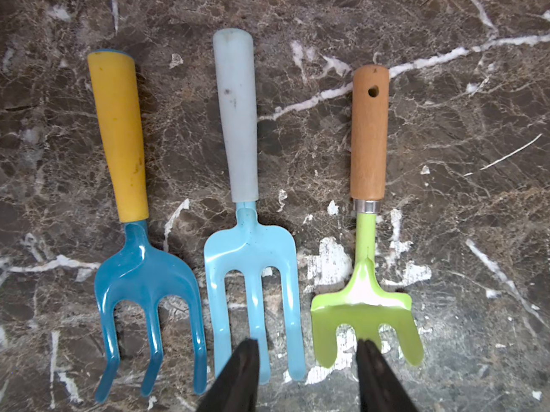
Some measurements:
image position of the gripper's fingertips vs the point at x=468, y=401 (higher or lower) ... higher
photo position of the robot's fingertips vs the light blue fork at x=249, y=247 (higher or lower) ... lower
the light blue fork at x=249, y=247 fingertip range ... 4 inches
